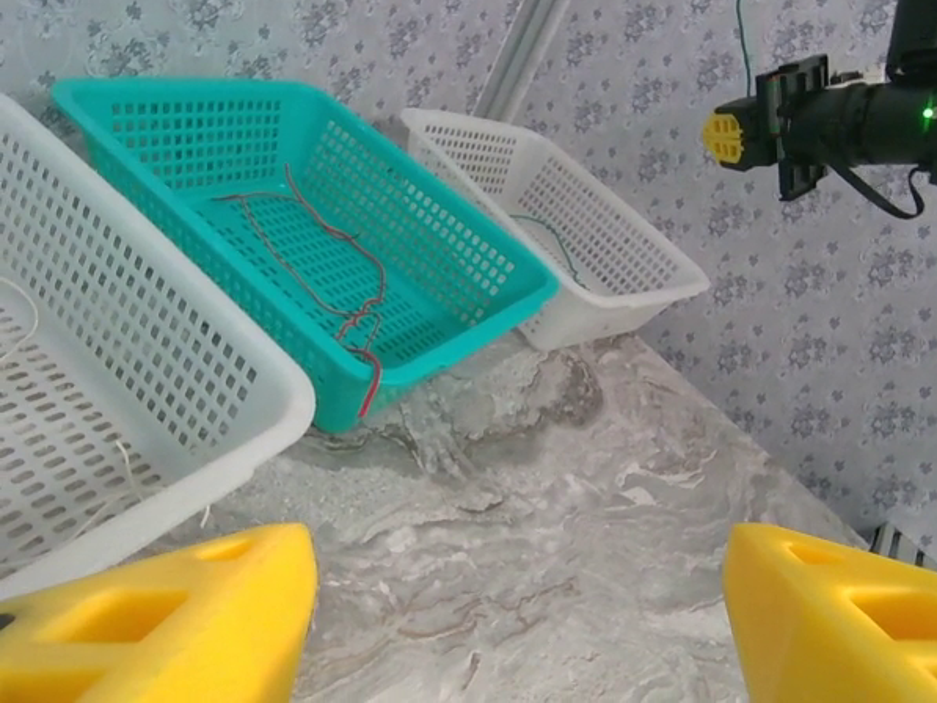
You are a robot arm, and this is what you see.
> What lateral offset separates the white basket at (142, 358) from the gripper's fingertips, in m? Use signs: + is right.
-0.23
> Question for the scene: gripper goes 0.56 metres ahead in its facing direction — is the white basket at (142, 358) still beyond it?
no
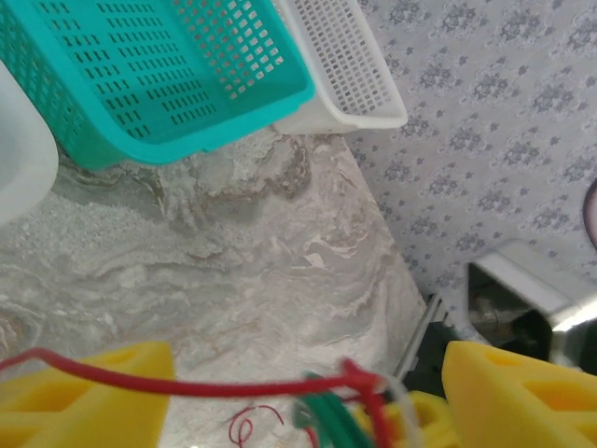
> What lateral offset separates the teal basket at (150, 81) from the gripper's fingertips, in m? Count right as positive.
-0.16
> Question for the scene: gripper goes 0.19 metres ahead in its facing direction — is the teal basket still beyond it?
yes
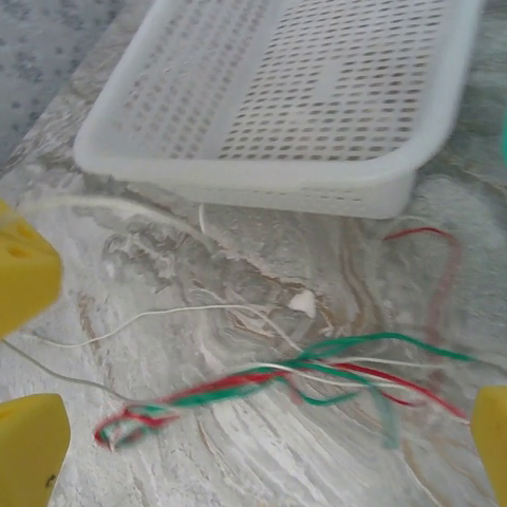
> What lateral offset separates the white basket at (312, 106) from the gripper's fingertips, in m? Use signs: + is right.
0.04
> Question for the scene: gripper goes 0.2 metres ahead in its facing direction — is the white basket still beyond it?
yes
